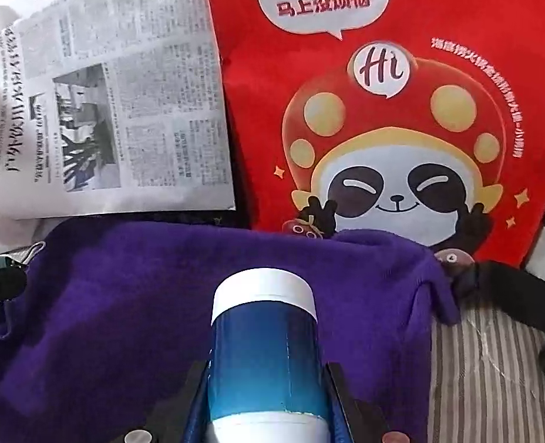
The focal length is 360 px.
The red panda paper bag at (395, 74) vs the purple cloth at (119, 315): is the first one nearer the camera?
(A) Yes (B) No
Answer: (A) Yes
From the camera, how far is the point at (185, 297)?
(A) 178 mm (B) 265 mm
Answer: (B) 265 mm
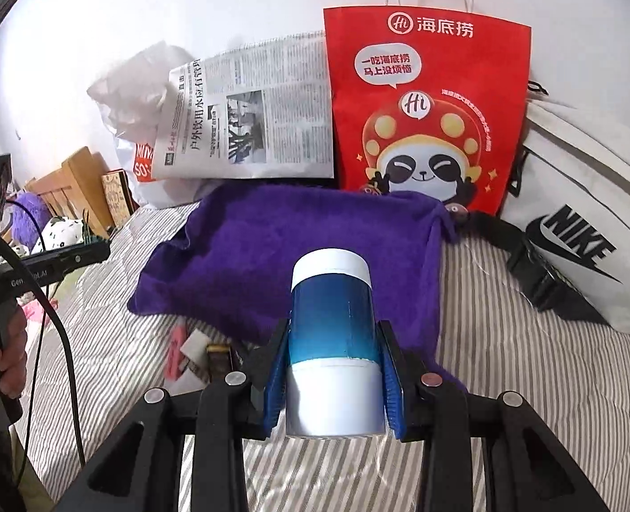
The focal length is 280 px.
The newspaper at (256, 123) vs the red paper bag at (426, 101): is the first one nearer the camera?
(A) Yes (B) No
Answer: (B) No
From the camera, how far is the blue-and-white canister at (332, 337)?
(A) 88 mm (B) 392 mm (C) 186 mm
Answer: (A) 88 mm
